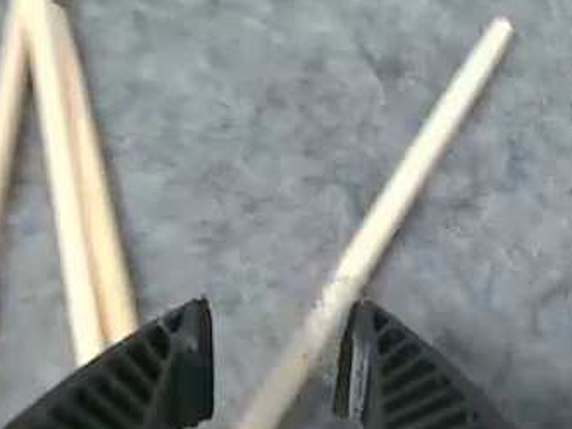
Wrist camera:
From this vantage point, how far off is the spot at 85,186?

roughly 16.2 cm

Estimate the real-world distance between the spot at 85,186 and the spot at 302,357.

roughly 5.7 cm

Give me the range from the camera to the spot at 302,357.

roughly 15.3 cm

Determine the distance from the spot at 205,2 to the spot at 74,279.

roughly 7.1 cm

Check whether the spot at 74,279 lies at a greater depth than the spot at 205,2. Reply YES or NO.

NO

